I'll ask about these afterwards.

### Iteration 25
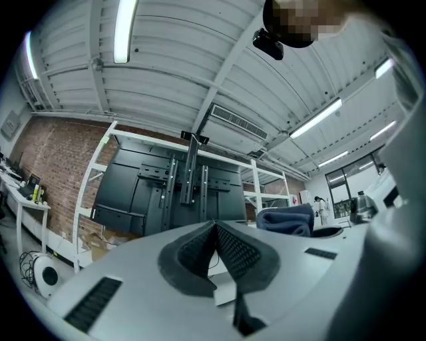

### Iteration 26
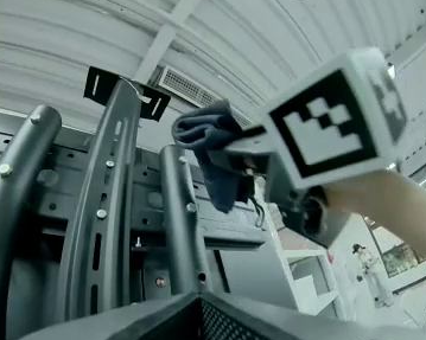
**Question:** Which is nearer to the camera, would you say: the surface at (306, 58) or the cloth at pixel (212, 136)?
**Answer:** the cloth at pixel (212, 136)

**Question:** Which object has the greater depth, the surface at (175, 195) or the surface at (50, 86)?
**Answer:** the surface at (50, 86)

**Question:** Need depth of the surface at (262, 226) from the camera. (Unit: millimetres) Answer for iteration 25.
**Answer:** 107 millimeters

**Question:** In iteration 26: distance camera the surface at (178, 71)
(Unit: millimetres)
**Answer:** 1296 millimeters

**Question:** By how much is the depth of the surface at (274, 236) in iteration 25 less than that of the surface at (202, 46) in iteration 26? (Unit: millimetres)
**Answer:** 1303 millimeters

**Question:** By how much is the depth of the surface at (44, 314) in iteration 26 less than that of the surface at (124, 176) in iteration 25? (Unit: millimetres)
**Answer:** 466 millimeters

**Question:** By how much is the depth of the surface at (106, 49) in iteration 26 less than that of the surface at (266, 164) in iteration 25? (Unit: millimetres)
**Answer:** 1278 millimeters

